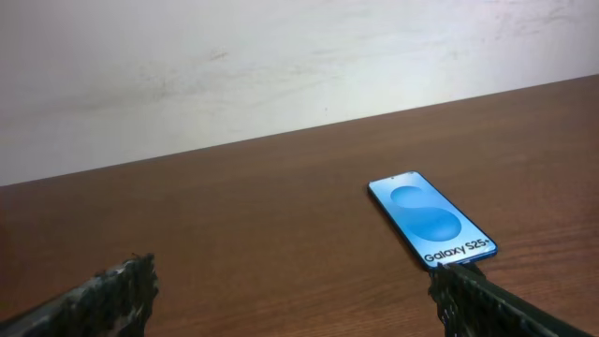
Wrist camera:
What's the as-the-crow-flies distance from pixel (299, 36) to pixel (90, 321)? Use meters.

0.553 metres

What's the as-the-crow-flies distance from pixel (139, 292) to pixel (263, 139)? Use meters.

0.537 metres

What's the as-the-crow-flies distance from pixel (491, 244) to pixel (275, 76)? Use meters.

0.443 metres

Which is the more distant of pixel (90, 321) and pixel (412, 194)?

Pixel (412, 194)

